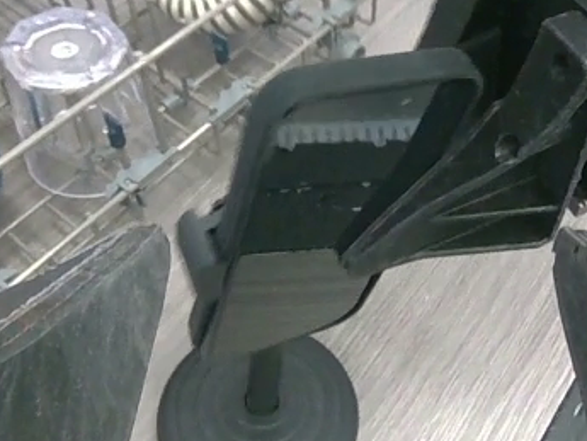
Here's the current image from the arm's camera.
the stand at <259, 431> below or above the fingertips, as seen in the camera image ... below
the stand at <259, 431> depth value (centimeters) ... 37.6
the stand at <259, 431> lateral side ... left
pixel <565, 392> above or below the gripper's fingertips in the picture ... below
